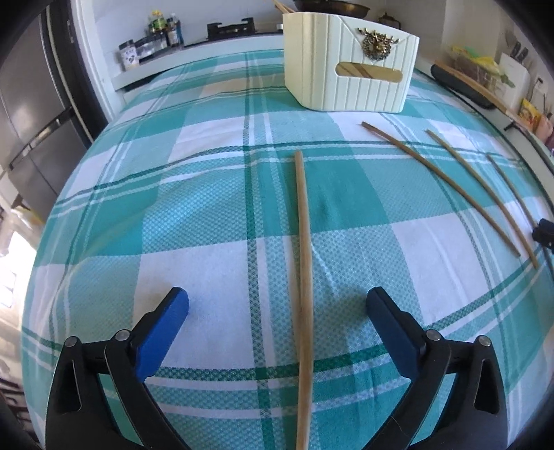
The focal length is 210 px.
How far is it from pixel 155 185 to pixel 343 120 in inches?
8.23

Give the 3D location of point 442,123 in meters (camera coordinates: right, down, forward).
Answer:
(0.271, -0.171, 0.235)

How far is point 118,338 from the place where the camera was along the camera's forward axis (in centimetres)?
6.0

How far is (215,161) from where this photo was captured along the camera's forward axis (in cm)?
17.7

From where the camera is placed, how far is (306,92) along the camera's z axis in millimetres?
214

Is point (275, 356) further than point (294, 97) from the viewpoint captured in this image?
No

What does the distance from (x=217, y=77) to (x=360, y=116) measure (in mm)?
302

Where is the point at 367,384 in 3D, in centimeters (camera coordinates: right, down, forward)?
(4.8, 8.1, 8.1)

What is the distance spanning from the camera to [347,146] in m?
0.185

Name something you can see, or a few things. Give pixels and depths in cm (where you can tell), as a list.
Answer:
- fridge (31, 114)
- cream ribbed holder (350, 65): 17.6 cm

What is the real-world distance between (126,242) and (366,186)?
19.2 centimetres

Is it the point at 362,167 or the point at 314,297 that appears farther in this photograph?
the point at 362,167

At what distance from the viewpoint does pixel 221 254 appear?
0.128 meters

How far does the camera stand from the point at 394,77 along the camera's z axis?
0.611 feet

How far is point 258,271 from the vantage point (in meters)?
0.121

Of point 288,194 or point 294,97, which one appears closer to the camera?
point 288,194

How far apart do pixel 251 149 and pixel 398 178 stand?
134 mm

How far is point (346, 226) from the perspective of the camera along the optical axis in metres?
0.136
